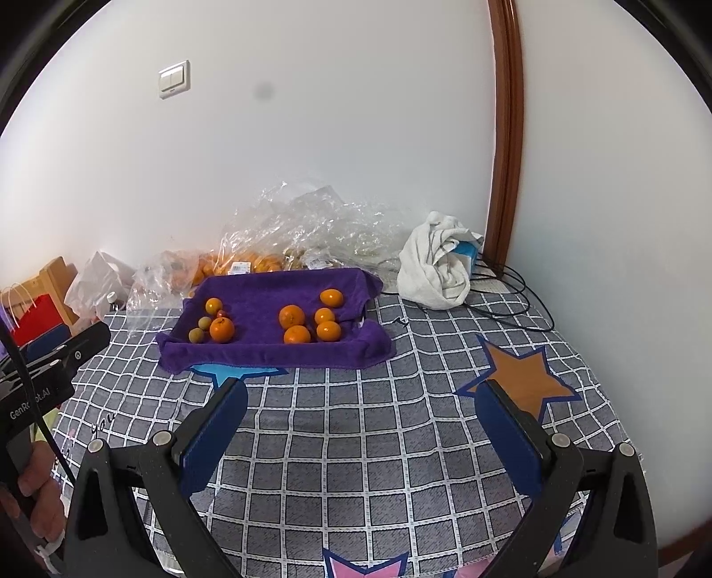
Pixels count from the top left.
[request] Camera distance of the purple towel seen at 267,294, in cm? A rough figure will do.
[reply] It's 52 centimetres away.
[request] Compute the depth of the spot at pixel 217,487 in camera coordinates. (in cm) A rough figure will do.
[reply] Roughly 22 centimetres from the viewpoint.
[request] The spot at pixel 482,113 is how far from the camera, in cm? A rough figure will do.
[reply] Maybe 51 centimetres.
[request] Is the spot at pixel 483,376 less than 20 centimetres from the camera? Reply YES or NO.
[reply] NO
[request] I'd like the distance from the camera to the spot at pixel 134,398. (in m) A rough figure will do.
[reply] 0.30 metres from the camera.
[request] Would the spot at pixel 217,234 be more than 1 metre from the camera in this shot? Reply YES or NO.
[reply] NO
